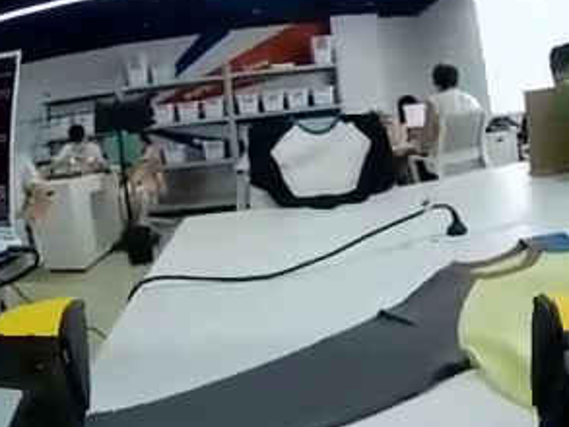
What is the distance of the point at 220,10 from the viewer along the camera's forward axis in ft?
15.87

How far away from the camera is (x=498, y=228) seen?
26.05 inches

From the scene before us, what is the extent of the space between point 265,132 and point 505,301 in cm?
103.2

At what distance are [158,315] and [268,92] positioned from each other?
4908 millimetres

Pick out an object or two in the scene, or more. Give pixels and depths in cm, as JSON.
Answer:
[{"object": "grey sleeve", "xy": [301, 385], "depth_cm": 33.3}]

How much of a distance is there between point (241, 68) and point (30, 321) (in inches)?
213.47

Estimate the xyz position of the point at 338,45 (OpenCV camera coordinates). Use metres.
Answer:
(0.720, -2.220, 5.062)

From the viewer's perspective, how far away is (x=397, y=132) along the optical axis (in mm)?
3309

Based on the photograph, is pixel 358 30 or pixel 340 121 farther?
pixel 358 30

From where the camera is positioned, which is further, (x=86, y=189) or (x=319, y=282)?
(x=86, y=189)

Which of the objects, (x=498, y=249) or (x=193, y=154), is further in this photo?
(x=193, y=154)

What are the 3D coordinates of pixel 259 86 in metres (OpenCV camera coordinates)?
(-0.340, -1.643, 5.119)

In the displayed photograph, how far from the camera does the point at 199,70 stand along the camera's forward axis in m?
5.15

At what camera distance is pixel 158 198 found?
15.639 feet

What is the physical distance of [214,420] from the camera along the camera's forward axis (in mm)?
293

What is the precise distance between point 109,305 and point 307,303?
7.619 feet

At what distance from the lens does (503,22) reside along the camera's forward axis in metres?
3.42

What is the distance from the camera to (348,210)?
1029 mm
